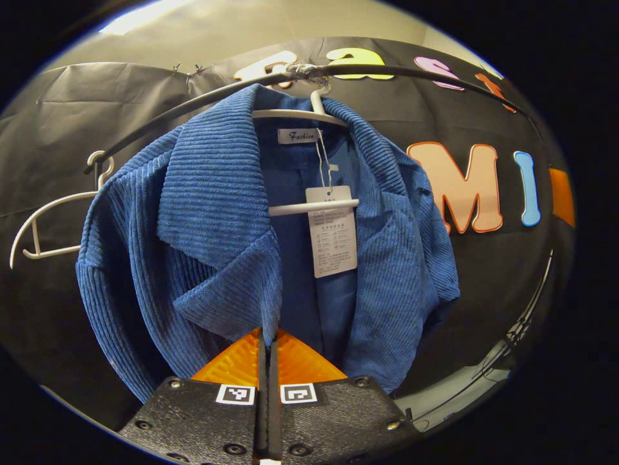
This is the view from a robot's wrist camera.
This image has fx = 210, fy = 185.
Find the distance between pixel (159, 120) and the camera. (in mm)
That's 182 mm.

Say the depth of pixel (236, 370). (in mm)
Looks like 74 mm.

Tell me which of pixel (316, 288) and pixel (204, 323) sits nearer to the lens.
Should be pixel (204, 323).

Along the viewing direction, how far away is pixel (303, 135), in mm?
174 mm from the camera.

